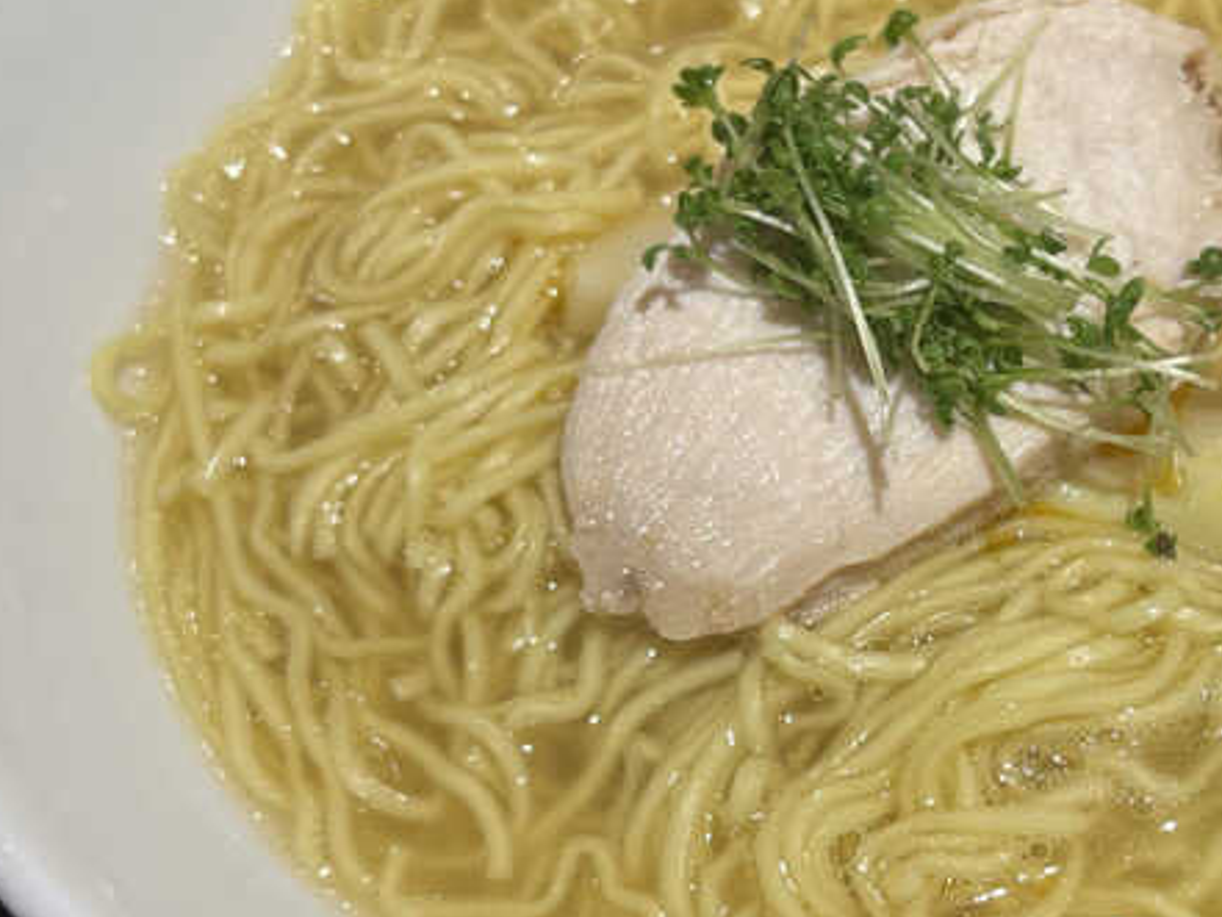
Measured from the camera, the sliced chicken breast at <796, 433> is 0.261 m away.
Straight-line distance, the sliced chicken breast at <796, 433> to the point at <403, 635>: 0.048 m.
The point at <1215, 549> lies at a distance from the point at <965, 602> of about 0.027 m.
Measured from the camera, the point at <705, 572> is 0.256 m away.
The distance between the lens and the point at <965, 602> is 0.263 m.
